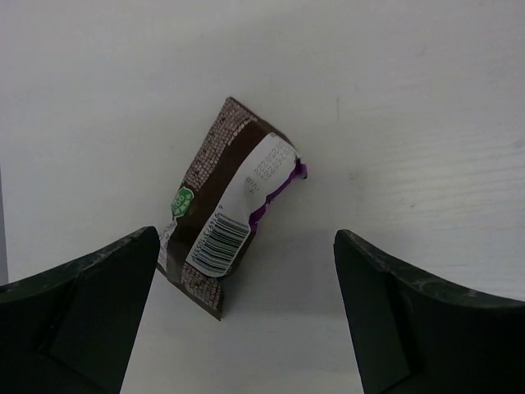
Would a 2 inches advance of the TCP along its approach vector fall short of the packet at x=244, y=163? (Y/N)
N

